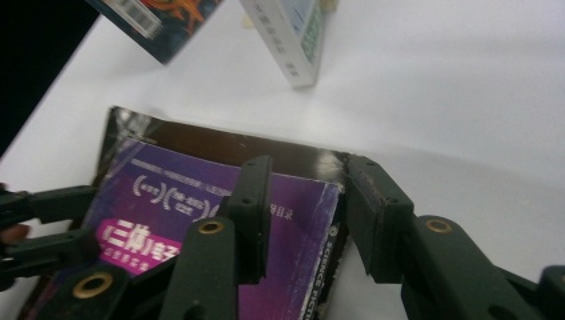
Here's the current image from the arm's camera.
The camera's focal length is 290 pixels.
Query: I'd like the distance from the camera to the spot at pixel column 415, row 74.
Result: 14.7 centimeters
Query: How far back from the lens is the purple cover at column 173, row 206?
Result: 17.3 centimeters
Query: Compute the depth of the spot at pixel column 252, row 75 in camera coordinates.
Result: 20.5 centimeters
